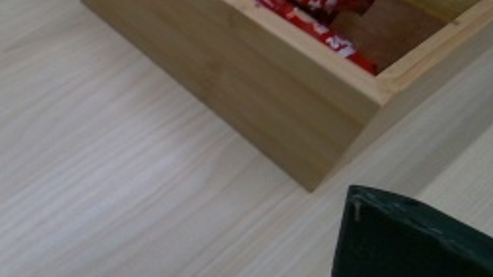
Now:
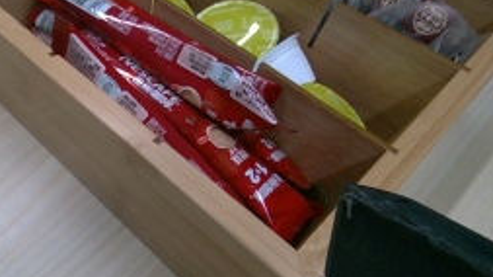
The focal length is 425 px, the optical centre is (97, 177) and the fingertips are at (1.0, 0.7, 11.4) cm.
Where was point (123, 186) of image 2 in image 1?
[218, 58]
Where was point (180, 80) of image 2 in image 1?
out of view
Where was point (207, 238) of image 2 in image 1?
[295, 82]
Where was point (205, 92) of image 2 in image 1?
out of view
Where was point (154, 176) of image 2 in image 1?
[254, 32]
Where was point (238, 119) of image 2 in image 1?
out of view
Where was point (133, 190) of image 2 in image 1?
[227, 58]
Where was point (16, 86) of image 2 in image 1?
out of view
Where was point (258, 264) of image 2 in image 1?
[341, 87]
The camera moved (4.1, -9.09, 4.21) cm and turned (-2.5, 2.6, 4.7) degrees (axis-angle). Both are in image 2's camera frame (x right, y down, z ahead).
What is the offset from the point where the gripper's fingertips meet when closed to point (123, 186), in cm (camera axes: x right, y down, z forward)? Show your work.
In image 1: (218, 58)
Lens distortion: small
Without the rotation = (218, 58) rotated by (2.5, -2.6, -4.7) degrees = (188, 30)
Disparity in y = 30 - 186 = -156 px
Pixels from centre = 30 - 177 = -147 px
Depth = (focal length · move down - pixels from centre · move ahead) / disparity = (425 · (-9.09) - (-147) · 4.21) / (-156) = (-3863.25 - (-618.87)) / (-156) = -3244.38 / (-156) = 20.8 cm
Right of the camera = (x - centre x) · depth / focal length = (123 - 97) · 20.8 / 425 = 1.3 cm
Down from the camera = (y - centre y) · depth / focal length = (186 - 177) · 20.8 / 425 = 0.4 cm
From the fingertips = (right, down, depth) - fingertips = (1.3, 0.4, 20.8) - (1.0, 0.7, 11.4) = (0.3, -0.3, 9.4) cm
If I closed now, would that point be between the fingertips? no
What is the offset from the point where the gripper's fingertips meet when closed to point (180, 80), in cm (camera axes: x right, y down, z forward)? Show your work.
In image 1: out of view, so can't triangulate
Depth ≈ 19.9 cm
Right of the camera = (x - centre x) · depth / focal length = (180 - 97) · 19.9 / 425 = 3.9 cm
Down from the camera = (y - centre y) · depth / focal length = (80 - 177) · 19.9 / 425 = -4.5 cm
From the fingertips = (right, down, depth) - fingertips = (3.9, -4.5, 19.9) - (1.0, 0.7, 11.4) = (2.9, -5.2, 8.5) cm
If I closed now, would that point be between the fingertips? no
